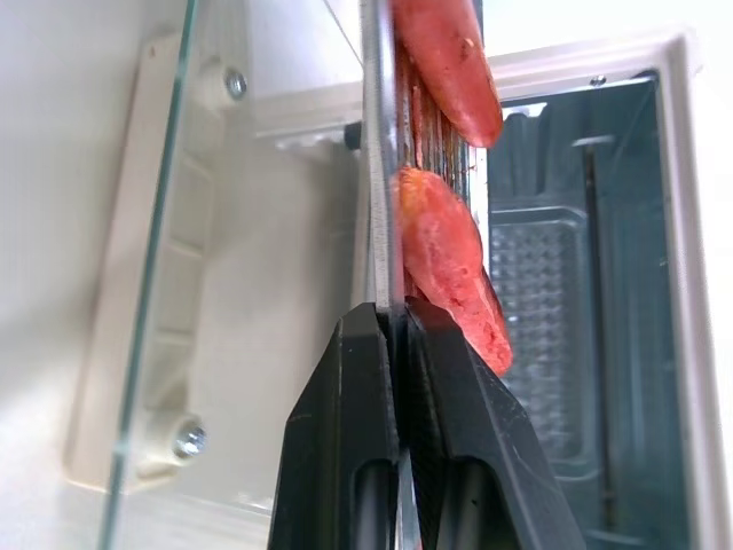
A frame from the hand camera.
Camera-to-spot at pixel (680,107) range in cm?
about 21.3 cm
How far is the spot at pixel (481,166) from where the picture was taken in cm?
about 18.9 cm
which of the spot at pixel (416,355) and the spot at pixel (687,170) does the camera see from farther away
the spot at pixel (687,170)
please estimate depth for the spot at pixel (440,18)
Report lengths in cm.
about 11.3 cm
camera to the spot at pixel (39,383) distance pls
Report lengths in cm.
about 12.9 cm
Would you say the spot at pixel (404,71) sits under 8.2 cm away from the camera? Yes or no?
no
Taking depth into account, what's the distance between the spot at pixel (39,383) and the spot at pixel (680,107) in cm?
about 28.2 cm
